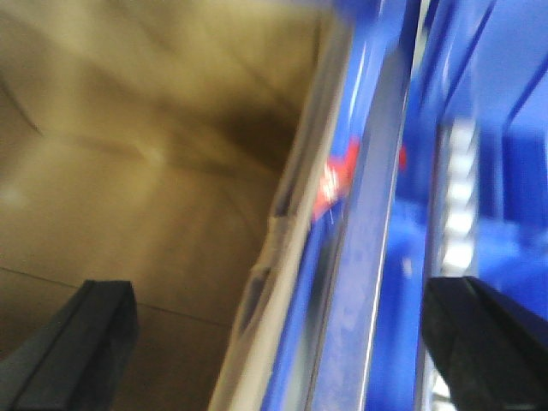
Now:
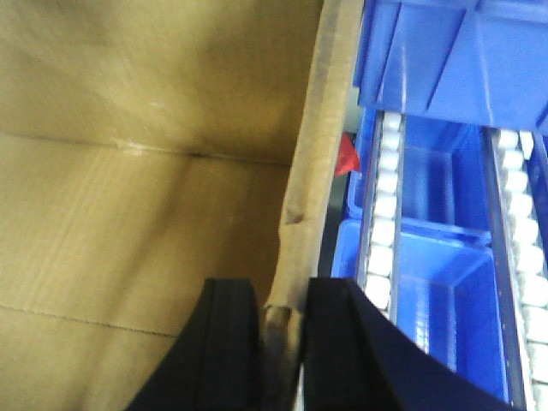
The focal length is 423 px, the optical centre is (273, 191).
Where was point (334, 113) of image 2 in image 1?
moved
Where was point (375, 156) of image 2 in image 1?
[443, 185]
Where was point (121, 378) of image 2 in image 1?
out of view
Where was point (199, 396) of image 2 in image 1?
on the gripper
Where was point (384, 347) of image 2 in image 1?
on the gripper
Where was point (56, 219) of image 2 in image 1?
hidden
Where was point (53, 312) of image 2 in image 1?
out of view
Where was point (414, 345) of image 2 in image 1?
on the gripper
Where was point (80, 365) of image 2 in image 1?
out of view
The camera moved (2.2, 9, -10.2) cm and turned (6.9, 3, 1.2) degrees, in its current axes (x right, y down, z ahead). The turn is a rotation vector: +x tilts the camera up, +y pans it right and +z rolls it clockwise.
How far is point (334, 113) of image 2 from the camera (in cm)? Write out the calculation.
Match in image 1: it moved, so can't triangulate
Estimated depth ≈ 14.5 cm
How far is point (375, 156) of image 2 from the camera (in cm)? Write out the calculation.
Match in image 1: (443, 185)
Lens distortion: small
Corrected for the turn = (443, 185) rotated by (-6.9, -3, -1.2) degrees = (419, 232)
Parallax in y = 232 − 156 = 76 px
Pixels from centre = 232 − 191 = 41 px
Depth = (focal length × move down − pixels from centre × move ahead) ÷ parallax = (423 × 9 − 41 × (-10.2)) ÷ 76 = (3807 − (-418.2)) ÷ 76 = 4225.2 ÷ 76 = 55.6 cm
